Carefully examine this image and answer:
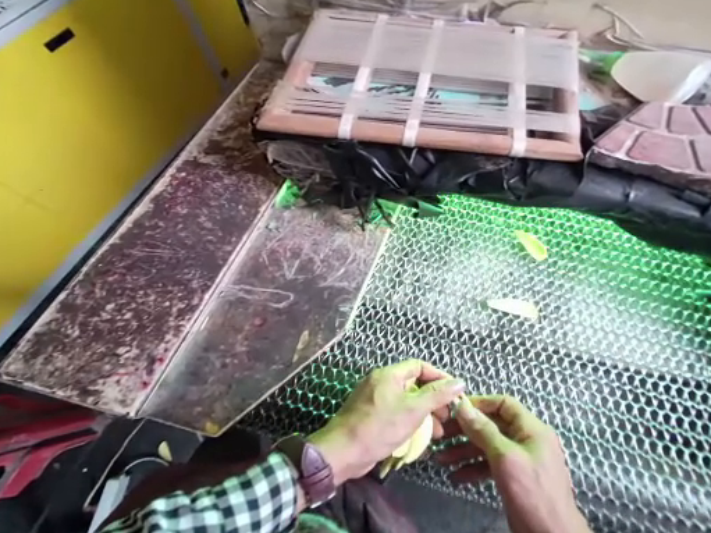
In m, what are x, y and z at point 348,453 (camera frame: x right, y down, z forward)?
(-0.003, 0.173, 0.351)

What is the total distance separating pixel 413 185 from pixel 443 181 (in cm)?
3.0

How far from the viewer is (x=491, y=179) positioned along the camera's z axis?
38.7 cm

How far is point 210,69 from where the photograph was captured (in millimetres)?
1311

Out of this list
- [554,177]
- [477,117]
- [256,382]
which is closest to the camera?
[554,177]

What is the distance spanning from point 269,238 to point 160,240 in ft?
0.400

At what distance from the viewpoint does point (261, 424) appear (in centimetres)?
49.9

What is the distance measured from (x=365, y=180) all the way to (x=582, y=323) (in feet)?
1.077

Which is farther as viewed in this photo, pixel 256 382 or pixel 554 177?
pixel 256 382

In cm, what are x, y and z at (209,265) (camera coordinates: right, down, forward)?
(-16.1, -0.6, 50.3)

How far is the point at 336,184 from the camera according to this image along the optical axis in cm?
45.4

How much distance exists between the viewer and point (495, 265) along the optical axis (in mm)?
538

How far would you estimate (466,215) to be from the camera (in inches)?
22.15

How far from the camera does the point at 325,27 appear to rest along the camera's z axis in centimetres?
43.0

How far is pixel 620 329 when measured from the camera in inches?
19.82

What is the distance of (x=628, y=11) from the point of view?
1.289 ft

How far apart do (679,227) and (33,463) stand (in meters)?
1.152

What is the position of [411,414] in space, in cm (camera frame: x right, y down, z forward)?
(4.6, 15.1, 37.8)

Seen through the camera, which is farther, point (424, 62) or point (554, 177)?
point (424, 62)

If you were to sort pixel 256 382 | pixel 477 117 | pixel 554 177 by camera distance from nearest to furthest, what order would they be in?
pixel 554 177
pixel 477 117
pixel 256 382

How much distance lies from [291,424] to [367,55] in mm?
508

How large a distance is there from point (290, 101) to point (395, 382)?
0.355m
